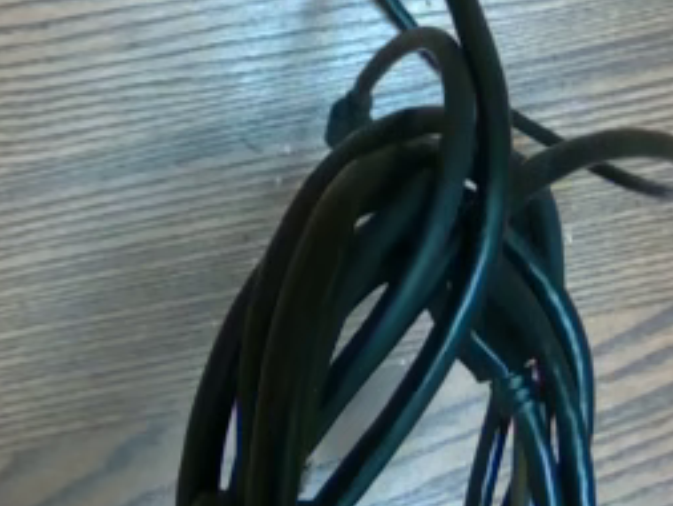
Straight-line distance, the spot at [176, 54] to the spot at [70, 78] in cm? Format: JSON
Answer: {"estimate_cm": 3.5}
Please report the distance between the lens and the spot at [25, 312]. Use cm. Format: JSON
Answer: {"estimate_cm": 27.8}
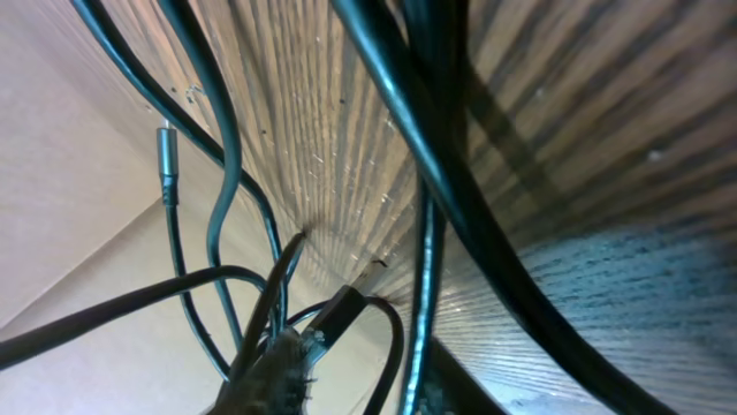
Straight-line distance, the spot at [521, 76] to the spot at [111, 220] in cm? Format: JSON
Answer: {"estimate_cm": 85.8}
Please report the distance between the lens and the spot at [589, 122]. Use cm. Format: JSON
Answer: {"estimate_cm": 3.9}
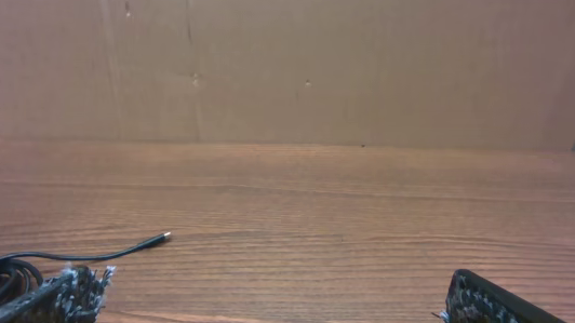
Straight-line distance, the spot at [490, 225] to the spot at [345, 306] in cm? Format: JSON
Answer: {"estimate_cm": 22.4}
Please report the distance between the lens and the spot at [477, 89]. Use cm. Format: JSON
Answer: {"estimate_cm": 57.6}
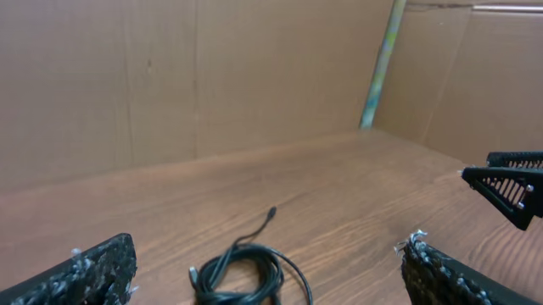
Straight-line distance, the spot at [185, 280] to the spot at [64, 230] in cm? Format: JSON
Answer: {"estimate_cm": 21.4}
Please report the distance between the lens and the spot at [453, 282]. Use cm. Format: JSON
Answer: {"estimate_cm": 6.9}
